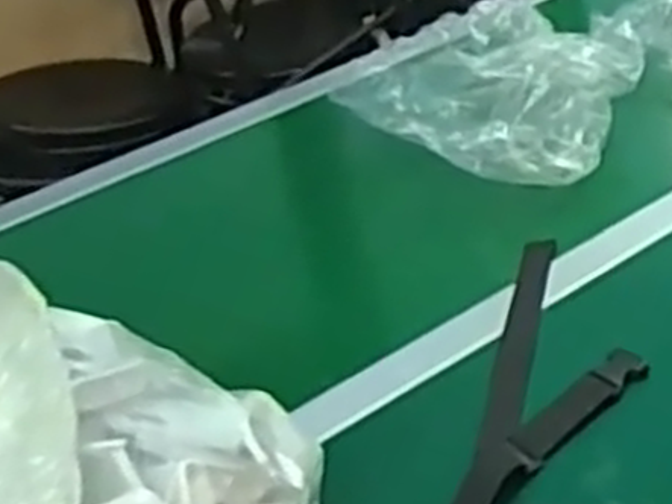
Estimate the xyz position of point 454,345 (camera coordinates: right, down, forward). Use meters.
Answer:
(0.088, 0.070, 0.887)

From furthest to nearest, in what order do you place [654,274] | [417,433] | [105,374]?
[654,274] > [417,433] > [105,374]

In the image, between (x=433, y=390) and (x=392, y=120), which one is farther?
(x=392, y=120)

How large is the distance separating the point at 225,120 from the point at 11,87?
3.011ft

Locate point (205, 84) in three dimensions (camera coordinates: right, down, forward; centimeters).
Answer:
(-24.2, -31.6, 227.7)

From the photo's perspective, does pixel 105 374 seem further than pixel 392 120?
No

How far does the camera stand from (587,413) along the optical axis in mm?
789

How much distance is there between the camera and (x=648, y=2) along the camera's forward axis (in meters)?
1.23

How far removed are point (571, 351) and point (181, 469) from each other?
32.0cm

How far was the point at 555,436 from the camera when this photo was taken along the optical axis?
2.544ft

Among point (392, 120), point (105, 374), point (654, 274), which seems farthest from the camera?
point (392, 120)

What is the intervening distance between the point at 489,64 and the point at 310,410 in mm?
374

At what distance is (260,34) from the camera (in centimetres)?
225.0

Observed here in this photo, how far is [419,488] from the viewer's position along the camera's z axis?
0.79 m

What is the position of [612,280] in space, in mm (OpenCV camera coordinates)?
(217, 23, 922)

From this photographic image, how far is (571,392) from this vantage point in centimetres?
80.8

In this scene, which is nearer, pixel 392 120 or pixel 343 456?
pixel 343 456

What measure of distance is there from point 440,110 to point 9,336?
1.878 ft

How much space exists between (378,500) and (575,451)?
13.0 centimetres

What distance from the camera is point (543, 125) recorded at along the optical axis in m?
1.05

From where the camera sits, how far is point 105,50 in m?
2.14

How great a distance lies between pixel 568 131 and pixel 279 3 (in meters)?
1.27

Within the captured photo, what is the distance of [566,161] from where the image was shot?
39.82 inches
